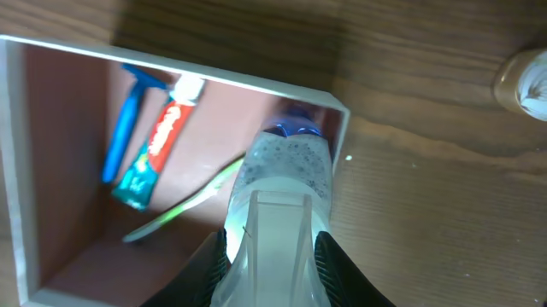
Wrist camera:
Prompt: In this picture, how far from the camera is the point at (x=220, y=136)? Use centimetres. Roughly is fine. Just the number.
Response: 24

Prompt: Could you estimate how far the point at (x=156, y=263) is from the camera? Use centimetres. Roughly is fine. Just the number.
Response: 26

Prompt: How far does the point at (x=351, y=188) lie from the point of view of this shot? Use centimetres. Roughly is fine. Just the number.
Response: 25

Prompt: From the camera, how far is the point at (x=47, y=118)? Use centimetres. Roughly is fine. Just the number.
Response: 18

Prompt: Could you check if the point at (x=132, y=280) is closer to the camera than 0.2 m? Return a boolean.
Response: false

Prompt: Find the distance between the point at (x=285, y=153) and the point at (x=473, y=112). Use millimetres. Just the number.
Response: 178

